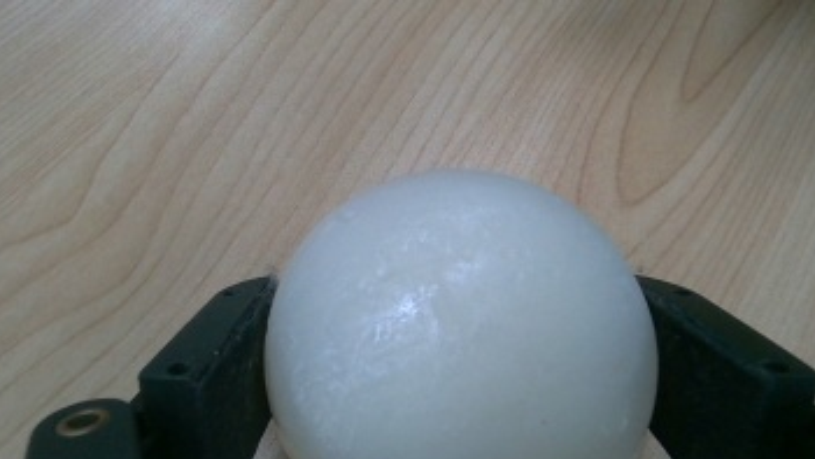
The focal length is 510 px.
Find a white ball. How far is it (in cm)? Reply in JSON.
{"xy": [462, 348], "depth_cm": 6.8}
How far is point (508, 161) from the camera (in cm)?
13.1
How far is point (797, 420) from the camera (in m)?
0.07
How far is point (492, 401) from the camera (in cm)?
6.7
